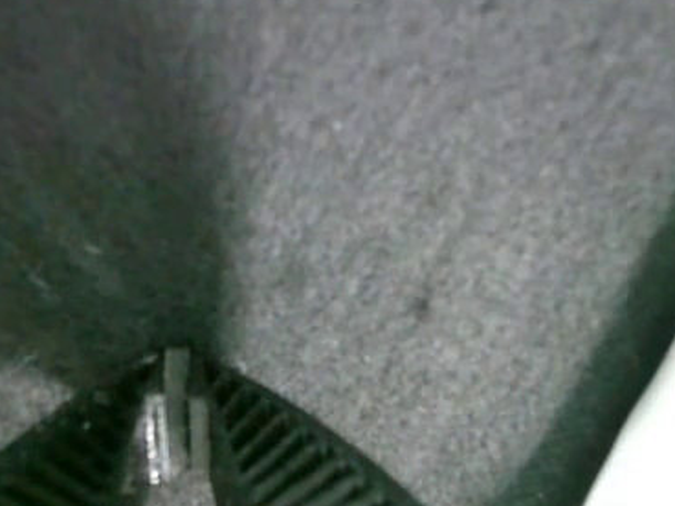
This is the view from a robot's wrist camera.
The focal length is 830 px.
Operator: So how far away from us is the bare table at (422, 103) in this picture in centimeters? No need to be exact. Leave out the unit.
Robot: 13
Operator: Tell me how far into the scene the surface at (520, 187) sits, measured from the camera. [centimeters] No need to be exact. Leave out the unit.
Robot: 14
Operator: How far is the surface at (457, 219) from where the picture was taken in centimeters? No need to be exact. Leave out the unit.
Robot: 14
